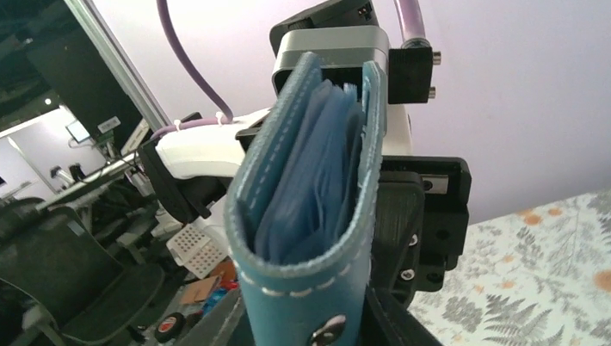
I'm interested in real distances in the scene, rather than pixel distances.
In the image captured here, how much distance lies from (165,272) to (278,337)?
2.286 meters

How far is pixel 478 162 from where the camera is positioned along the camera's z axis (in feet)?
2.320

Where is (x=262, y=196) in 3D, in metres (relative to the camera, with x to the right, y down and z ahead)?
(-0.007, 0.004, 0.061)

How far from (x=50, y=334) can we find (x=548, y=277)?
2.290m

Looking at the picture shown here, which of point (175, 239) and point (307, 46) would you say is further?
point (175, 239)

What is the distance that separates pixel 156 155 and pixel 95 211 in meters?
3.599

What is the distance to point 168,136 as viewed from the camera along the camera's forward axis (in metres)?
0.443

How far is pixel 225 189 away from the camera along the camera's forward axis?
51.8 centimetres

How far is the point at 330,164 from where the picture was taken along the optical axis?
7.2 centimetres

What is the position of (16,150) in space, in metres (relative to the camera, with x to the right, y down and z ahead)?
(-2.821, -0.222, 3.572)

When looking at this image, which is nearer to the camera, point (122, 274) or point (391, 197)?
point (391, 197)

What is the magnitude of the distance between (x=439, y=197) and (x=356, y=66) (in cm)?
8.6

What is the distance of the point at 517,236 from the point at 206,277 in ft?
2.566

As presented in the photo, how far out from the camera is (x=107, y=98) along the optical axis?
2.884ft

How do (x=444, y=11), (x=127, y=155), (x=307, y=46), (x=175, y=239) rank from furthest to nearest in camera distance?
(x=175, y=239)
(x=127, y=155)
(x=444, y=11)
(x=307, y=46)

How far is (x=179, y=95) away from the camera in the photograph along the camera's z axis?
742 millimetres

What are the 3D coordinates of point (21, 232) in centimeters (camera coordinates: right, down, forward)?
(-155.7, 32.9, 200.5)

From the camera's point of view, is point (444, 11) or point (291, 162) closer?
point (291, 162)

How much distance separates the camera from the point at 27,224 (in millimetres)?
2042

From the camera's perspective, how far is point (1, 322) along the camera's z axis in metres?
2.571

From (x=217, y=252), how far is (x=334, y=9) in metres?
0.998

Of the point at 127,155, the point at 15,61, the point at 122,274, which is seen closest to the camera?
the point at 127,155

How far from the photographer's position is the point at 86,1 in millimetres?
674
